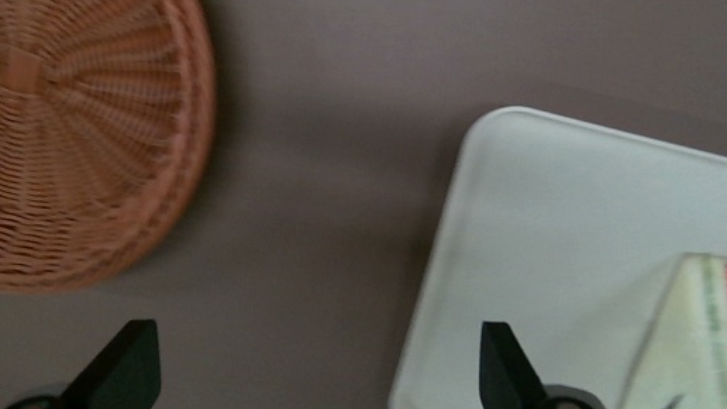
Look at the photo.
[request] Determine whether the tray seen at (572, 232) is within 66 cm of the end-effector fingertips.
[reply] Yep
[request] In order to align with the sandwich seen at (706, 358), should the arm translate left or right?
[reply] Right
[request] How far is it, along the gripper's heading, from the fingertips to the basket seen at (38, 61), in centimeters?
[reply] 23.1 cm
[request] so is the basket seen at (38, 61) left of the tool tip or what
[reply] Yep
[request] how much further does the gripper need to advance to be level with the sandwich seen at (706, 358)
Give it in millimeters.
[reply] 168 mm
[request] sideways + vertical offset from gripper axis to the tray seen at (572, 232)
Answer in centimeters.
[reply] 15.8 cm to the right and 3.9 cm down
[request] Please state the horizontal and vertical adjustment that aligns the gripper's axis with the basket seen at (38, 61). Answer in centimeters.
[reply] 21.3 cm to the left and 7.9 cm up
